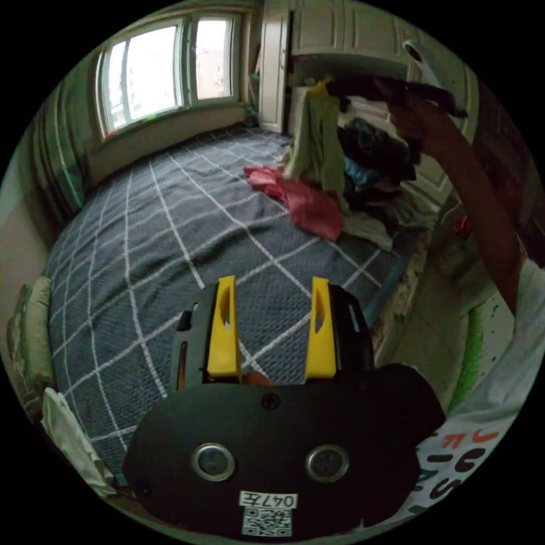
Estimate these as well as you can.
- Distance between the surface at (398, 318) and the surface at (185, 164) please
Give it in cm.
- roughly 161.2 centimetres
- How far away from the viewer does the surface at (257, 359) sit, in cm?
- About 33.7 centimetres from the camera.
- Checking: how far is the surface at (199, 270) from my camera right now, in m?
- About 0.471 metres from the camera.
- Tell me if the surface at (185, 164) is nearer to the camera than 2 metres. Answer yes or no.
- Yes.
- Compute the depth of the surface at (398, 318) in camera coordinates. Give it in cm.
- 42.8 centimetres, roughly.
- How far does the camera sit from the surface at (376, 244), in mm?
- Close to 576 millimetres.
